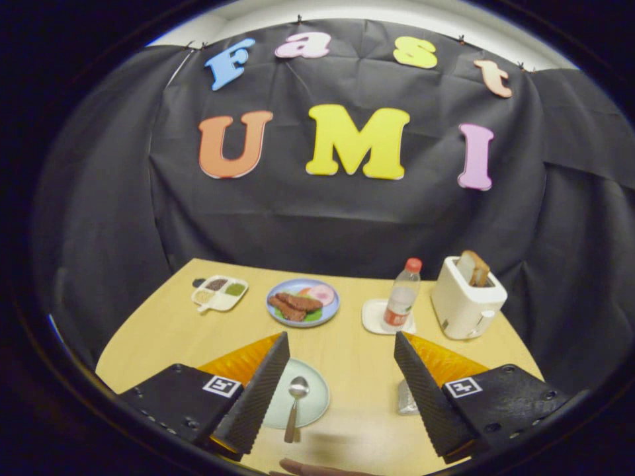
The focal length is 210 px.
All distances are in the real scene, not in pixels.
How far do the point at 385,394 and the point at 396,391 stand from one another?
0.024 m

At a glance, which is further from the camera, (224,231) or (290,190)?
(224,231)

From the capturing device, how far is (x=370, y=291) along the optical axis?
64.0 centimetres

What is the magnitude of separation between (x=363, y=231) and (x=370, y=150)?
0.337m

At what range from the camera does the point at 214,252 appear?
894 mm

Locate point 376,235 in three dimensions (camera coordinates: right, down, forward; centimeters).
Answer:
(21.7, -1.0, 76.5)

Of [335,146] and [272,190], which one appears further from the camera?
[272,190]

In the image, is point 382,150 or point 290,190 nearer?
point 382,150

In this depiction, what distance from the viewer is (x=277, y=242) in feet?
2.743

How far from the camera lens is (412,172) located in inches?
25.99

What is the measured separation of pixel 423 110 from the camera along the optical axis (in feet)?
1.844

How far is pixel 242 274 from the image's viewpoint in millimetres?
727

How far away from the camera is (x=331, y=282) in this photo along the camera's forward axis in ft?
2.256

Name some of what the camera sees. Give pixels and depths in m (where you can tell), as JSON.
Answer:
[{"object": "white toaster", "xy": [466, 299], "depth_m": 0.348}, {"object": "light wooden table", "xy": [353, 360], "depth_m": 0.386}, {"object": "white coaster", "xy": [373, 316], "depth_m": 0.519}, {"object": "pale green plate", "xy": [313, 406]}, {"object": "bottle", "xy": [402, 296], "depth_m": 0.396}, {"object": "divided tray", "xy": [220, 293], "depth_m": 0.583}]

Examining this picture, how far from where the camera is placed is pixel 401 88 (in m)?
0.540

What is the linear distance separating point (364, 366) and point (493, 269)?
0.796m

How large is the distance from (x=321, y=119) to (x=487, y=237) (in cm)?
84.2

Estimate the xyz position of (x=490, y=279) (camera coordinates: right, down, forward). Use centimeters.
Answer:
(40.7, 11.3, 37.4)
